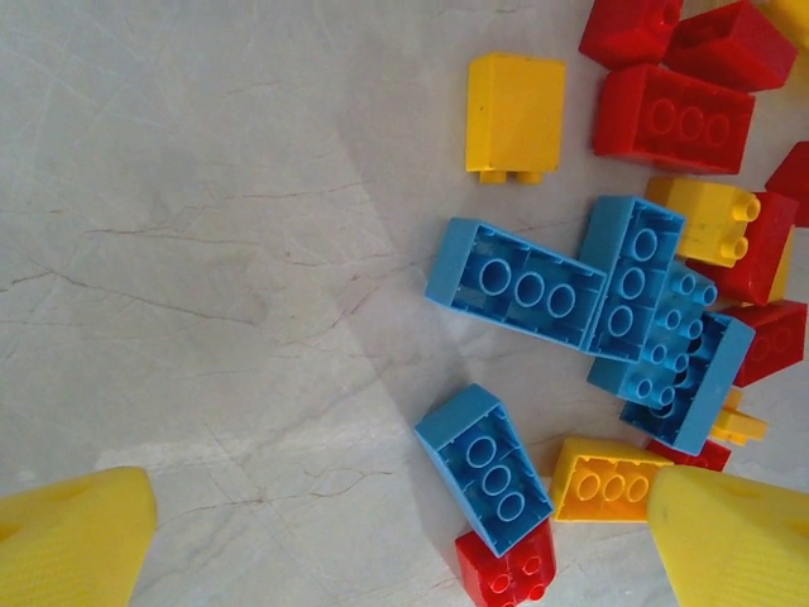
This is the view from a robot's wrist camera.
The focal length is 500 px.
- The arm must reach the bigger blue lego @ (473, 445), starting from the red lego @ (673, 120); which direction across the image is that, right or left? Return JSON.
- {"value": "left"}
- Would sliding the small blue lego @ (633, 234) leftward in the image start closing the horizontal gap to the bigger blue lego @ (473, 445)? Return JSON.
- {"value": "yes"}
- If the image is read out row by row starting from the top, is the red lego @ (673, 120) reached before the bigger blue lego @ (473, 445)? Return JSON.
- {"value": "yes"}
